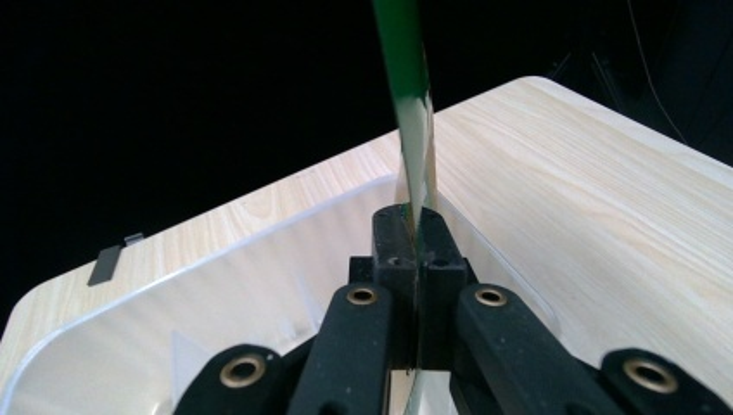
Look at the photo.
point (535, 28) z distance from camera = 105.4cm
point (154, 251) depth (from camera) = 36.7cm
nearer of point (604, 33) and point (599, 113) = point (599, 113)
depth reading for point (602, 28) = 108.9cm
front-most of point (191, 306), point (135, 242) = point (191, 306)
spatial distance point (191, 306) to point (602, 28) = 131.2cm
